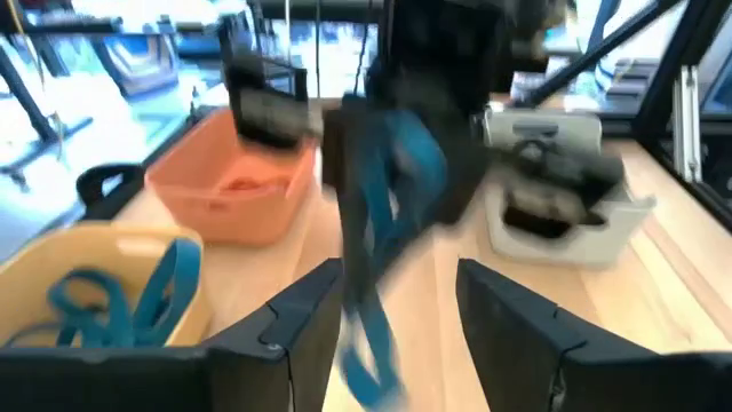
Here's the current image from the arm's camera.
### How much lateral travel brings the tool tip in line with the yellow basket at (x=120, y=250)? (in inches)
left: 9.0 in

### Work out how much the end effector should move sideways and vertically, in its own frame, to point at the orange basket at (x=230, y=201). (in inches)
left: 5.7 in; down: 2.3 in

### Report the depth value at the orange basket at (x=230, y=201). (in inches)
13.9 in

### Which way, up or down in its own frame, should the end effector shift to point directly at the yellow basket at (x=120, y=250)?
down

